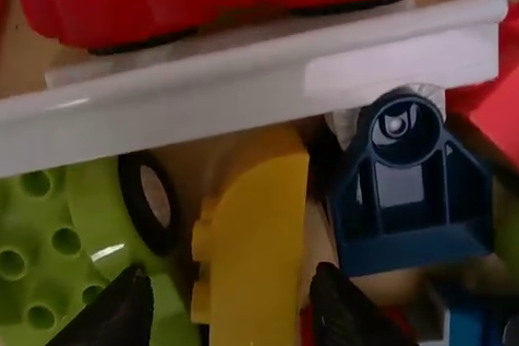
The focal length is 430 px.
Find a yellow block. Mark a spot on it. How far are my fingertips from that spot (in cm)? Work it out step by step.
Where the fingertips would meet: at (229, 286), depth ~ 9.5 cm
Yellow block: at (248, 230), depth ~ 8.9 cm
Forward = object depth - fingertip depth = 8.9 - 9.5 = -0.6 cm
Right of the fingertips ~ 0.4 cm
Down from the fingertips ~ -1.4 cm
Distance = sqrt(forward**2 + right**2 + down**2) = sqrt((-0.6)**2 + 0.4**2 + (-1.4)**2) = 1.6 cm
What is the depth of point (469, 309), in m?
0.106
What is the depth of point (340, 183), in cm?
8.5
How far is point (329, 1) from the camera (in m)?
0.079
